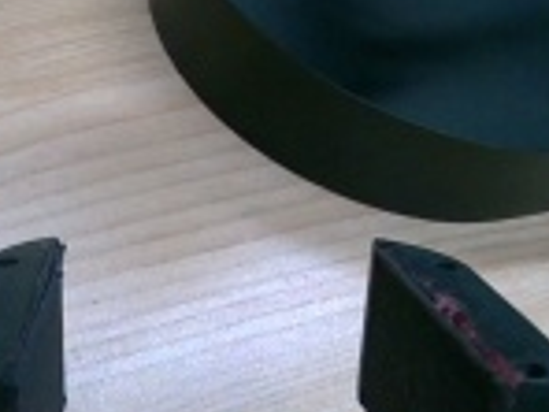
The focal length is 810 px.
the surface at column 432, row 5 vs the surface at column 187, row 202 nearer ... The surface at column 187, row 202.
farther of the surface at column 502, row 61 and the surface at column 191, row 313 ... The surface at column 502, row 61.
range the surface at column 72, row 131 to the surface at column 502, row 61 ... 5.7 inches.
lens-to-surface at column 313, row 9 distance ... 10.2 inches.
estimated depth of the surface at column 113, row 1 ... 9.2 inches.
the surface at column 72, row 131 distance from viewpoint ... 7.8 inches.
